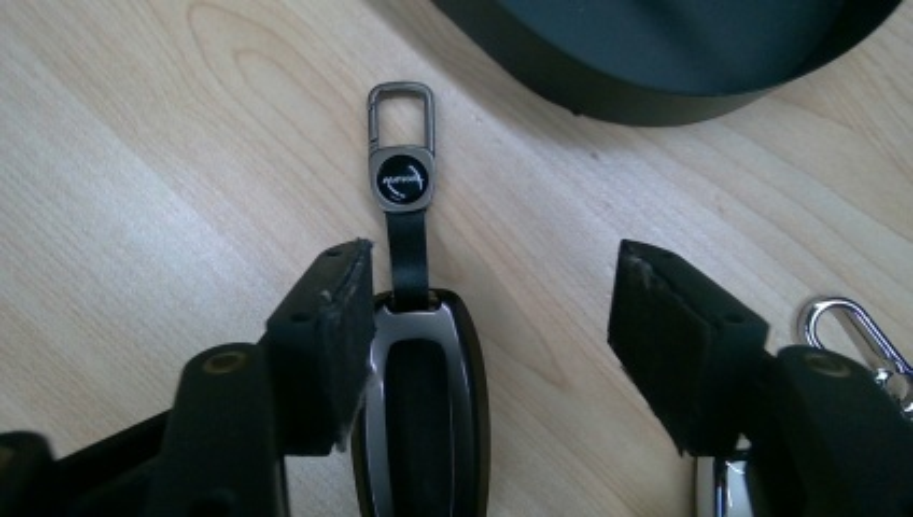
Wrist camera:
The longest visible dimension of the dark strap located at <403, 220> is 30 millimeters.
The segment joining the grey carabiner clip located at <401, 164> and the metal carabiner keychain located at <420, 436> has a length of 80 millimeters.
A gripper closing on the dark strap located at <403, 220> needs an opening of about 10 millimeters.
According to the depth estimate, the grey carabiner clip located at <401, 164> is 144 millimeters from the camera.
